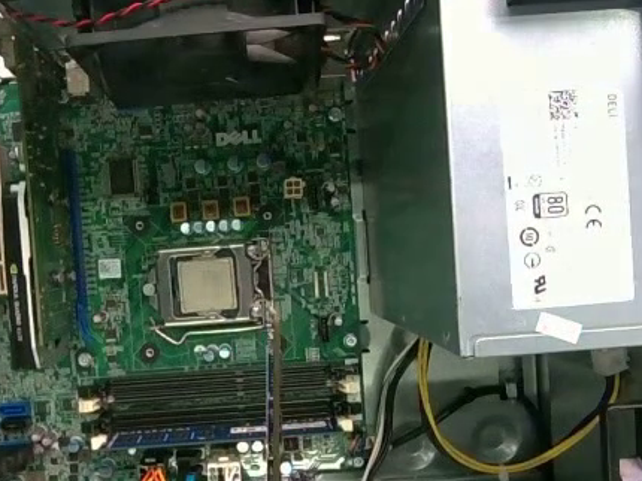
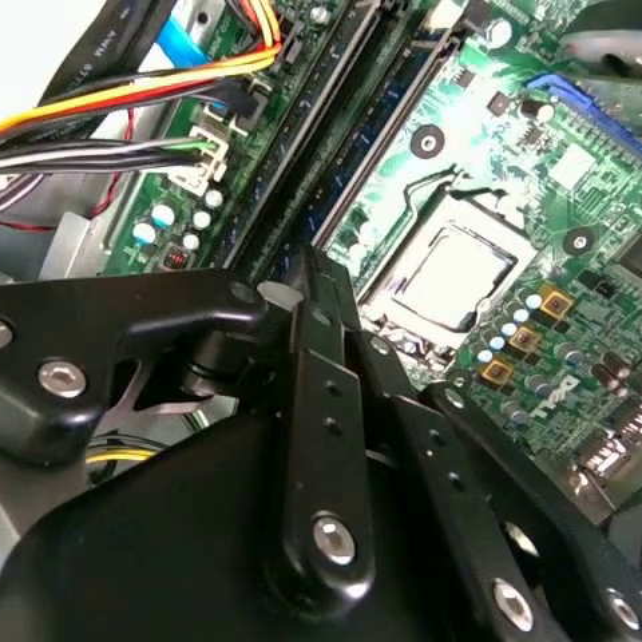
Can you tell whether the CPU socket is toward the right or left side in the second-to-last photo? Left.
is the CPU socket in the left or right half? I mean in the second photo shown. Right.
